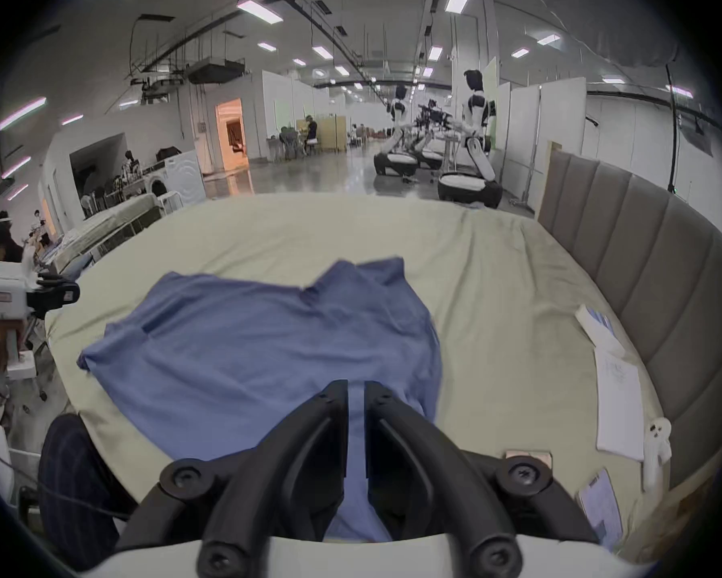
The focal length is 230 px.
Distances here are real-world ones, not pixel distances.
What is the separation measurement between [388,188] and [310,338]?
3.074 meters

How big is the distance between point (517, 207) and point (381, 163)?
2239 mm

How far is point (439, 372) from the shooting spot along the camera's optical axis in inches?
11.31

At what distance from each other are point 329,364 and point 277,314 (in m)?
0.138

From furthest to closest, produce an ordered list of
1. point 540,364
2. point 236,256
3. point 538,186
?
point 538,186, point 236,256, point 540,364

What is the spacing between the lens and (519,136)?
2421 mm

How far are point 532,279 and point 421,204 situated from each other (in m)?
0.566

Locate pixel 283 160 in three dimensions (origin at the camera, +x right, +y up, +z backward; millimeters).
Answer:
(-2341, 3919, -6030)

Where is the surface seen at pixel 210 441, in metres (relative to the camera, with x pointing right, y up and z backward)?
(-0.182, -0.188, -0.200)

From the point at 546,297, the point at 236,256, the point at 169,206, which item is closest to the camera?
the point at 546,297

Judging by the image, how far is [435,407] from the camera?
25.3 centimetres

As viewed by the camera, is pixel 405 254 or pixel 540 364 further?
pixel 405 254

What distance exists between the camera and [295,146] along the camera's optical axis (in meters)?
5.872

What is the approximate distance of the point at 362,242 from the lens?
1.957 feet

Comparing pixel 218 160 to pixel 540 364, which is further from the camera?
pixel 218 160

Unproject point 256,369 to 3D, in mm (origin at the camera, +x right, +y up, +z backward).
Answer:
(-148, -115, -290)

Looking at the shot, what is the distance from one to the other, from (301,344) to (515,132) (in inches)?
163.73

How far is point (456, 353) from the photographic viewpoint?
32.0 centimetres

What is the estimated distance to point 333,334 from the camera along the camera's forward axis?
34.4 centimetres

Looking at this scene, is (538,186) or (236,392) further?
(538,186)

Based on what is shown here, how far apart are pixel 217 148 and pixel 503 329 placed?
8801mm

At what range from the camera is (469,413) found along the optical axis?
0.244 metres

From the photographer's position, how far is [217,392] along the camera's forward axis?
0.254m
